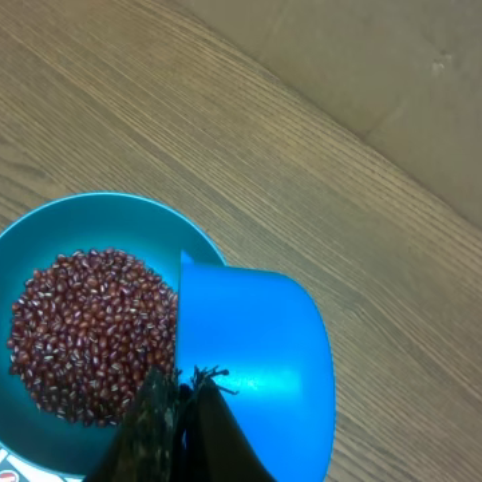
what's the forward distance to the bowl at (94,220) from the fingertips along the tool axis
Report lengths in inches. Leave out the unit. 8.2
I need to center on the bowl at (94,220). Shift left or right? left
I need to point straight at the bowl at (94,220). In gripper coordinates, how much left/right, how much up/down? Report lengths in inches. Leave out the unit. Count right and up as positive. -2.7, -1.7
